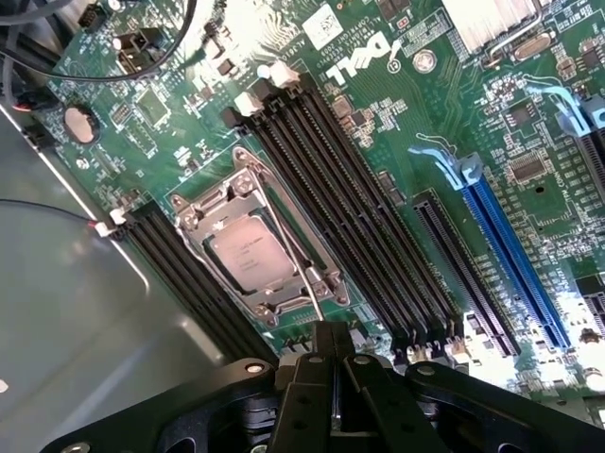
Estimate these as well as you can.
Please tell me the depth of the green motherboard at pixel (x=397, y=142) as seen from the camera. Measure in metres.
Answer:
0.157 metres
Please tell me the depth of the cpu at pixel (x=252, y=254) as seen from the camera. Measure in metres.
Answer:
0.206 metres
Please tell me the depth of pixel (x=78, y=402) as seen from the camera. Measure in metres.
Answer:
0.200 metres
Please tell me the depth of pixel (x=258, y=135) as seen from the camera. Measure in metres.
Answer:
0.172 metres
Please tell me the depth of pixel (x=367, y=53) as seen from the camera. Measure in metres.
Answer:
0.144 metres
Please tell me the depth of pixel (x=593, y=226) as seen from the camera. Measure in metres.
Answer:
0.145 metres
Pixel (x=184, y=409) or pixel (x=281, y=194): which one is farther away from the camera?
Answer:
pixel (x=281, y=194)
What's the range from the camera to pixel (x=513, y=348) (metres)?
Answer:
0.173 metres
